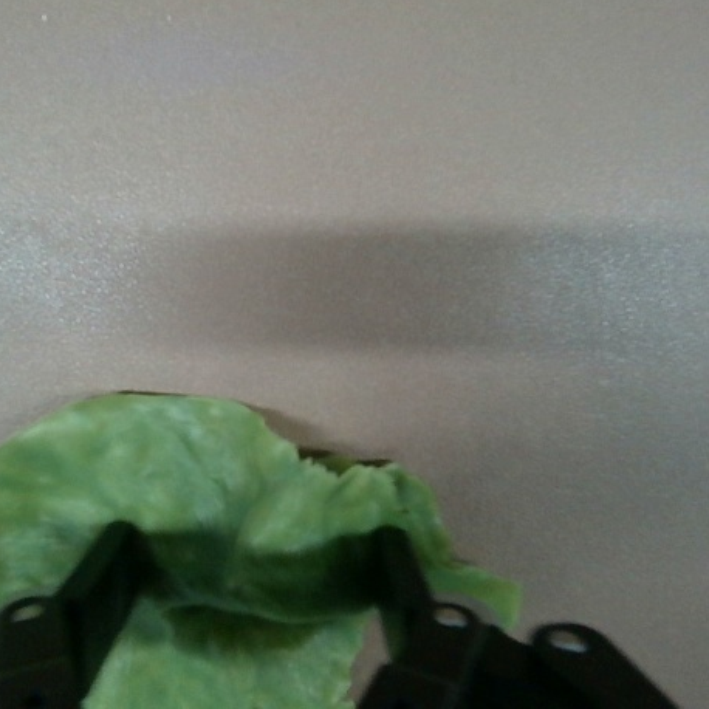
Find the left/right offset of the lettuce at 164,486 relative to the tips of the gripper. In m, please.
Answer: Just about 0.019 metres left.
